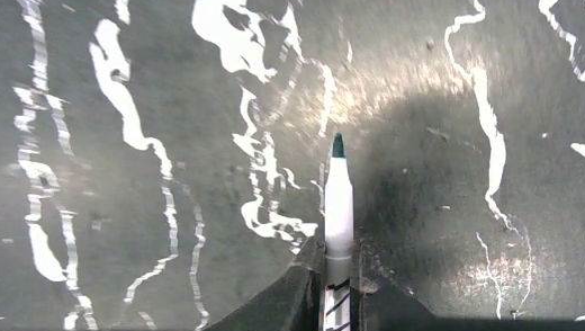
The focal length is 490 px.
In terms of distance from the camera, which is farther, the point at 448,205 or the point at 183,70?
the point at 183,70

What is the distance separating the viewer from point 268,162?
0.665ft

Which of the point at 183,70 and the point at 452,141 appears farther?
the point at 183,70

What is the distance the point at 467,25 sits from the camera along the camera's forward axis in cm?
17.9

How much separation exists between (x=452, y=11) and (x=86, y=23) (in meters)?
0.148

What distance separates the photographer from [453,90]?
0.598ft

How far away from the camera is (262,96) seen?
201 mm

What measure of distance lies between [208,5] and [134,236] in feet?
0.334

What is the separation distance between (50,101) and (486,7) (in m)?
0.182

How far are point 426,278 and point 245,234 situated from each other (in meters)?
0.077

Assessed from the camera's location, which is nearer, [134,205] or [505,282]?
[505,282]

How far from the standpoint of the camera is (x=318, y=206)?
19.9cm

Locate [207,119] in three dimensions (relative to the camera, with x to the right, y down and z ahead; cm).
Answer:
(-3.4, -1.8, 20.7)

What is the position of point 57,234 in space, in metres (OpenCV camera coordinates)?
(-0.102, 0.031, 0.229)

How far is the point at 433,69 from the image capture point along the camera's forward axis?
0.184 m

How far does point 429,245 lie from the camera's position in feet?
0.623

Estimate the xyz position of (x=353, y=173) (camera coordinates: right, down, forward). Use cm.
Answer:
(2.5, 0.3, 19.4)

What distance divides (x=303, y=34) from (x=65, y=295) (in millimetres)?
156

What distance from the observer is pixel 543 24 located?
0.565 feet

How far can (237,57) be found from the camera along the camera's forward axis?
0.662 feet

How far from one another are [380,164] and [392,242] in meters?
0.032
